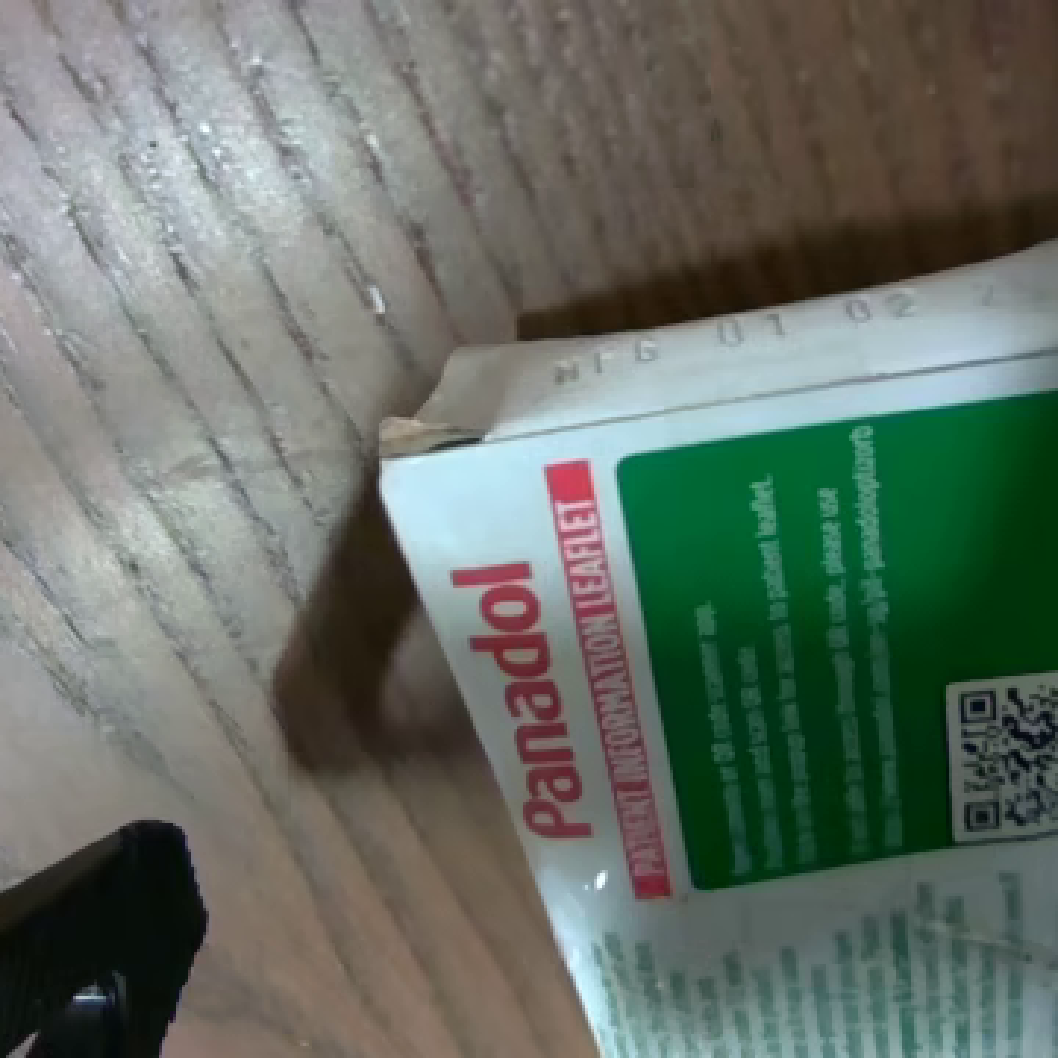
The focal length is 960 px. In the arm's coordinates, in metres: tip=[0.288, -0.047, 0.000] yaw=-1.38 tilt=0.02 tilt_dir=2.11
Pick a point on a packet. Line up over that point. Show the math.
Packet: at (803, 530)
Where the gripper would land: (612, 868)
Error right in the picture ≈ 0.013 m
Error up in the picture ≈ 0.045 m
Picture right, in the arm's axes = (cos(yaw), sin(yaw)) = (cos(-1.38), sin(-1.38)) = (0.190, -0.982)
Picture up, in the arm's axes = (-sin(yaw), cos(yaw)) = (0.982, 0.190)
Move = error right × picture right + error up × picture up = 0.013 × (0.190, -0.982) + 0.045 × (0.982, 0.190) = (0.047, -0.004) m
Target = tip + move = (0.288, -0.047) + (0.047, -0.004) = (0.335, -0.051) m
Length of the move = √(0.047² + (-0.004)²) = 0.047 m
Lined up already (within 0.02 m)? 0.047 ≥ 0.02, so no
